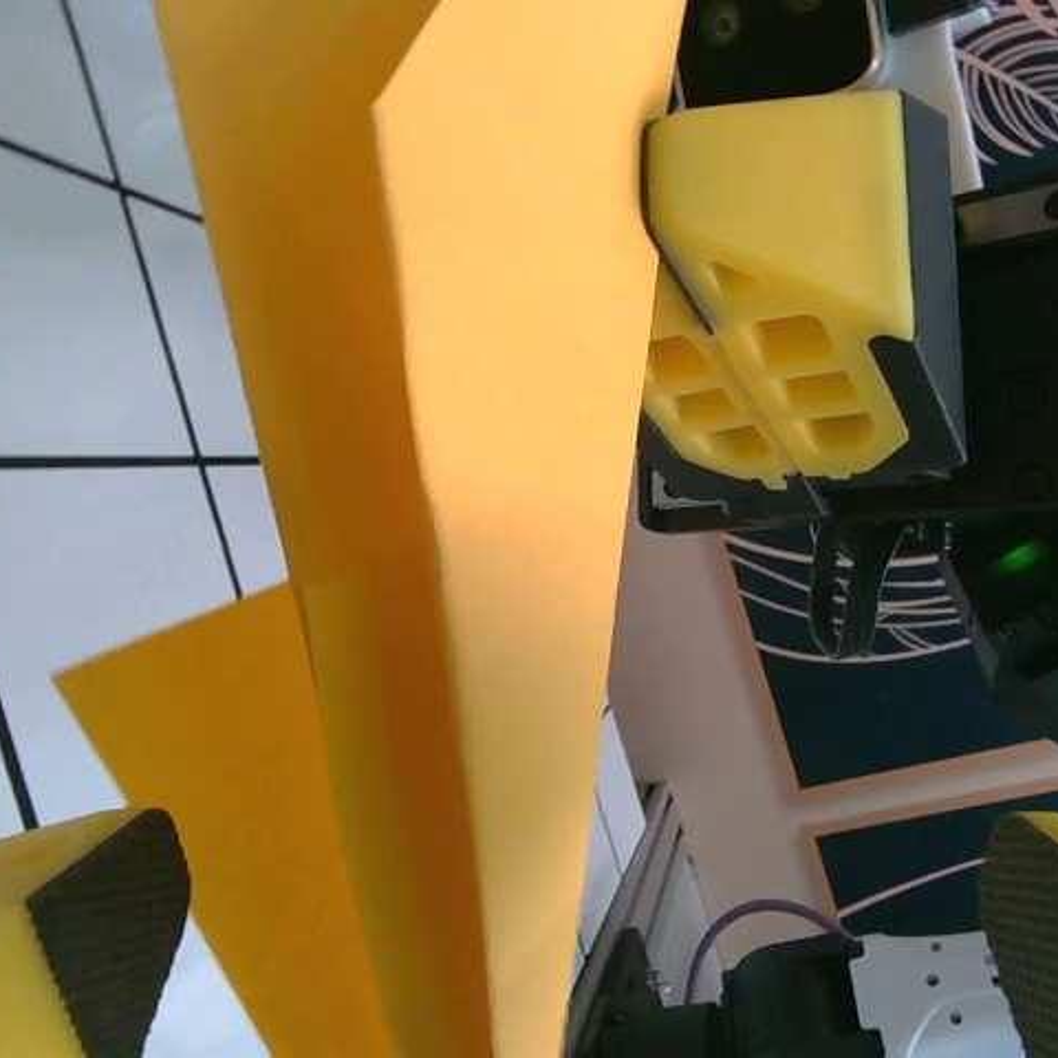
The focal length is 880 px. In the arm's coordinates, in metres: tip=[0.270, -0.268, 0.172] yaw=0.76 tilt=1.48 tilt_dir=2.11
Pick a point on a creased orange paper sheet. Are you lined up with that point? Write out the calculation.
Creased orange paper sheet: at (415, 166)
Spot straight below the gripper: left of the picture
Error right in the picture: about -0.064 m, after correcting for the viewing angle (in raw pixels, the point is right of the landing spot)
Error up in the picture: about 0.021 m
Picture right, in the arm's axes = (cos(yaw), sin(yaw)) = (cos(0.76), sin(0.76)) = (0.725, 0.689)
Picture up, in the arm's axes = (-sin(yaw), cos(yaw)) = (-0.689, 0.725)
Move = error right * picture right + error up * picture up = -0.064 * (0.725, 0.689) + 0.021 * (-0.689, 0.725) = (-0.061, -0.029) m
Target = tip + move = (0.270, -0.268) + (-0.061, -0.029) = (0.209, -0.297) m
Distance to move = sqrt((-0.061)^2 + (-0.029)^2) = 0.068 m
Lined up (within 0.02 m)? 0.068 >= 0.02, so no
